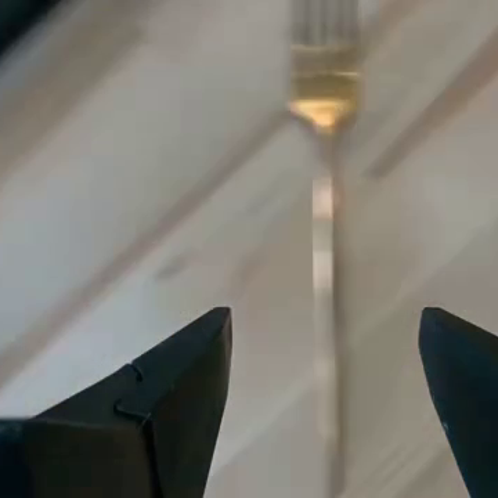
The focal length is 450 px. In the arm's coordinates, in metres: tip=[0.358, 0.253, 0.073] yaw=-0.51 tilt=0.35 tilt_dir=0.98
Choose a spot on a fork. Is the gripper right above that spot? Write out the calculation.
Fork: pixel (324, 249)
Spot straight below the gripper: (312, 297)
Error right in the image ≈ 0.005 m
Error up in the image ≈ 0.021 m
Image right, in the arm's axes = (cos(yaw), sin(yaw)) = (cos(-0.51), sin(-0.51)) = (0.873, -0.488)
Image up, in the arm's axes = (-sin(yaw), cos(yaw)) = (0.488, 0.873)
Move = error right × image right + error up × image up = 0.005 × (0.873, -0.488) + 0.021 × (0.488, 0.873) = (0.015, 0.016) m
Goal = tip + move = (0.358, 0.253) + (0.015, 0.016) = (0.373, 0.269) m
Length of the move = √(0.015² + 0.016²) = 0.022 m
Lined up (within 0.02 m)? 0.022 ≥ 0.02, so no
